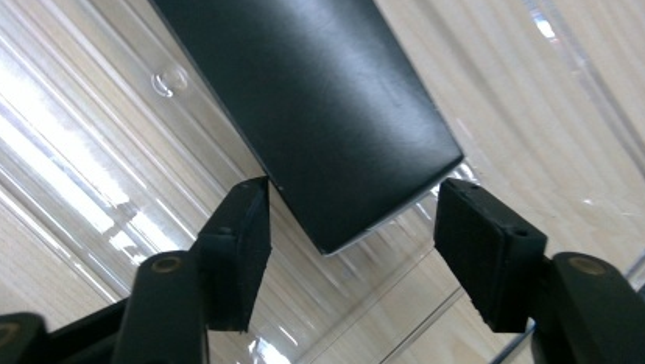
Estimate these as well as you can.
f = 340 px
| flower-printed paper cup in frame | false |
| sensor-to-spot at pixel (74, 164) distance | 13 cm |
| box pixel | (321, 95) |
